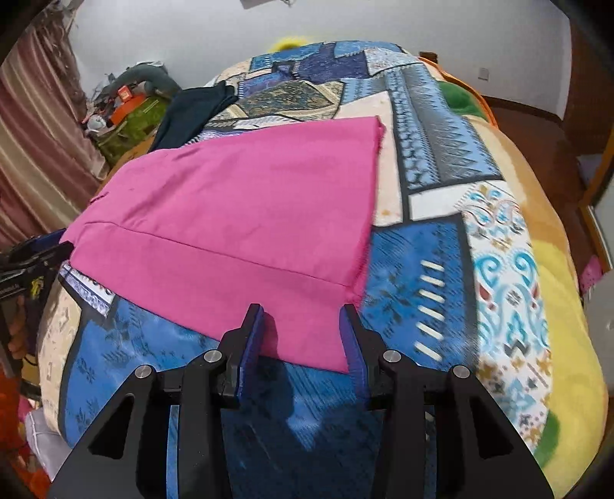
Q1. What depth would a depth sensor at the camera report for point x=390, y=230? No need to be exact.
A1. 6 inches

Q2. Can you tell if point x=132, y=128 is closer to the camera than point x=246, y=439?
A2. No

Q3. What is the depth value of point x=386, y=217? No need to be exact.
A3. 6 inches

Q4. Which sits in front relative to the camera, point x=294, y=284 or point x=185, y=197?
A4. Point x=294, y=284

Q5. Along the viewing direction, how far away is point x=477, y=325? No need to be exact.
A5. 3 inches

Q6. How far does point x=477, y=325 sit from point x=185, y=197? No need to be exact.
A6. 9 inches

